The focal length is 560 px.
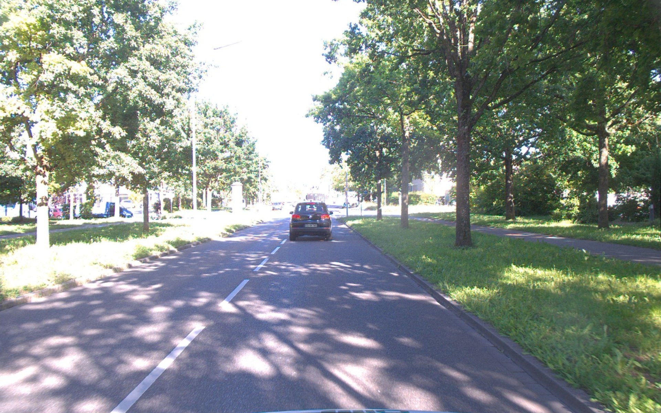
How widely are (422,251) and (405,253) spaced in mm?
506

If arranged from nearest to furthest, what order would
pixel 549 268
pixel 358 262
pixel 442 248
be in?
pixel 549 268
pixel 358 262
pixel 442 248

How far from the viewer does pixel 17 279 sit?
10.9 meters

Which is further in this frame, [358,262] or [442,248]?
[442,248]

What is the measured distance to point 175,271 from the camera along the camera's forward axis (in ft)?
43.6

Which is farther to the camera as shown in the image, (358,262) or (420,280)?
(358,262)

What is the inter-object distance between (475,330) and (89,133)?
13628 mm

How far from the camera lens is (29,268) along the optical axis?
1292cm

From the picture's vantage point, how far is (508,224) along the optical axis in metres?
29.9

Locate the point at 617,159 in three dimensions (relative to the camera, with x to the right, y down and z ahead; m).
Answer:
(15.92, -2.38, 31.44)

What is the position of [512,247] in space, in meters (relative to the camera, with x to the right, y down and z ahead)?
(5.24, 1.25, 16.50)

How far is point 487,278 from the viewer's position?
10209 millimetres

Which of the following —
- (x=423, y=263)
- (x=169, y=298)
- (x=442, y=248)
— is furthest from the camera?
(x=442, y=248)

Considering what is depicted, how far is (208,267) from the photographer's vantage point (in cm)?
1387

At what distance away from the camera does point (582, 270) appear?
11436mm

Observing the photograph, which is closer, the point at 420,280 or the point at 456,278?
the point at 456,278

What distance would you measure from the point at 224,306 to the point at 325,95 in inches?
730

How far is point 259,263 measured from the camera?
47.5 ft

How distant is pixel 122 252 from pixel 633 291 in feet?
43.2

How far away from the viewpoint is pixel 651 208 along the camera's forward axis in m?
27.2

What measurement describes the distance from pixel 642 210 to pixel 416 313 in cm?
3043

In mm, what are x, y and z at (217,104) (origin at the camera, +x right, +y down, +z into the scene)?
(-10653, -8400, 49799)

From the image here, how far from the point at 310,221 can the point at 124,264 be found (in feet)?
32.3
